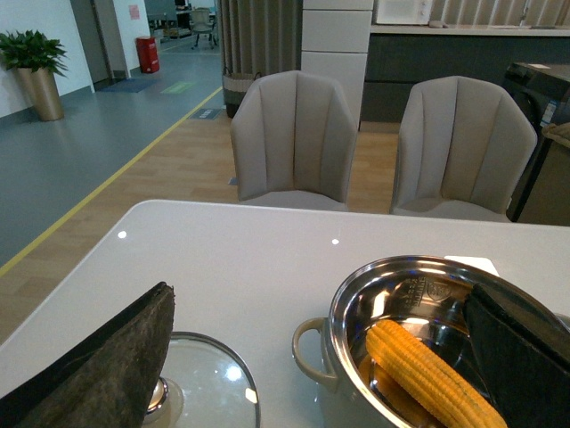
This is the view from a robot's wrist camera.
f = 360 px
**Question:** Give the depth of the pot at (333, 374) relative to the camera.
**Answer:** 32.8 cm.

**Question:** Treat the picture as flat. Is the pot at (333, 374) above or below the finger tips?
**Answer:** Below.

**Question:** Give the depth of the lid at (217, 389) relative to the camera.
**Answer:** 44.4 cm.

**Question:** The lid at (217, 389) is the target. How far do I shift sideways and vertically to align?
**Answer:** Left: 9.2 cm and down: 33.6 cm.

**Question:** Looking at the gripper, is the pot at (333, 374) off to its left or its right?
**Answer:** Right.

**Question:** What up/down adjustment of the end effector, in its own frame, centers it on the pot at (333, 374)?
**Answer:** Down: 21.9 cm.

